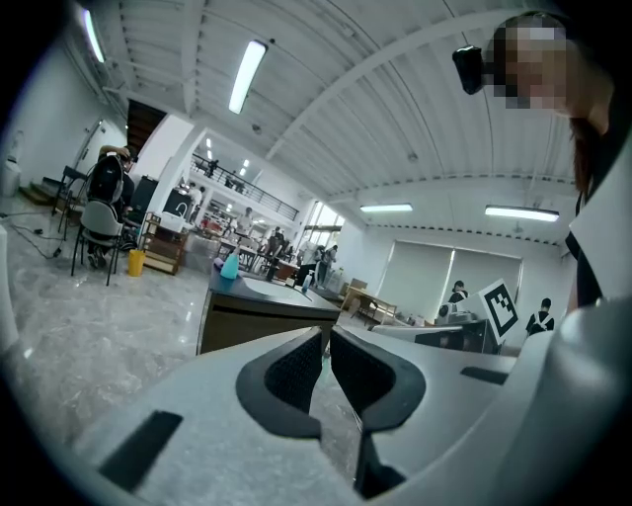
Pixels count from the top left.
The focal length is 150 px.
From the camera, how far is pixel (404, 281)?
3.78 metres
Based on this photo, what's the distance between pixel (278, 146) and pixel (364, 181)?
1.78 metres
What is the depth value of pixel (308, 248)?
2.71 metres
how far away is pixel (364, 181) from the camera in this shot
2.78 metres
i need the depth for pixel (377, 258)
4.42 metres
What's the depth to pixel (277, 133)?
2.02 metres
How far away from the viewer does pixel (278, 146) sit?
2.33 metres
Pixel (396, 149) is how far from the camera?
1.73 metres
